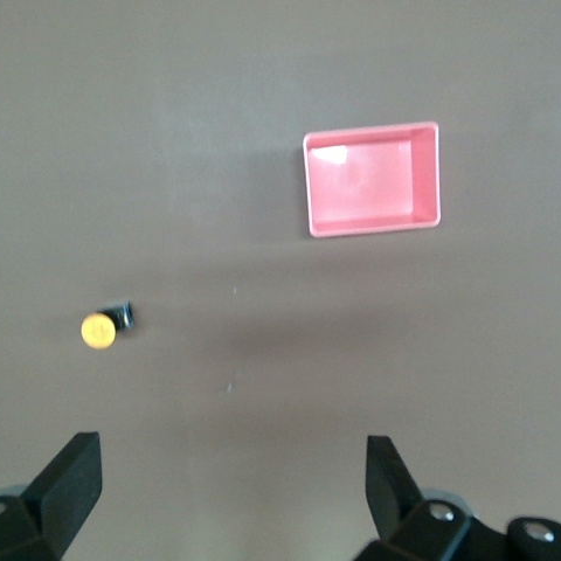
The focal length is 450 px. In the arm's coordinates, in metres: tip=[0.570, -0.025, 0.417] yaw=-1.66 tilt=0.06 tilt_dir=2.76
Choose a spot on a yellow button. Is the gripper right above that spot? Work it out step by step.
Yellow button: at (97, 327)
Spot straight below the gripper: (262, 272)
Error right in the picture ≈ -0.185 m
Error up in the picture ≈ -0.050 m
Picture right, in the arm's axes = (cos(yaw), sin(yaw)) = (cos(-1.66), sin(-1.66)) = (-0.089, -0.996)
Picture up, in the arm's axes = (-sin(yaw), cos(yaw)) = (0.996, -0.089)
Move = error right * picture right + error up * picture up = -0.185 * (-0.089, -0.996) + (-0.050) * (0.996, -0.089) = (-0.033, 0.189) m
New position = tip + move = (0.570, -0.025) + (-0.033, 0.189) = (0.537, 0.164) m
Distance to move = sqrt((-0.033)^2 + 0.189^2) = 0.192 m
Lined up (within 0.02 m)? 0.192 >= 0.02, so no
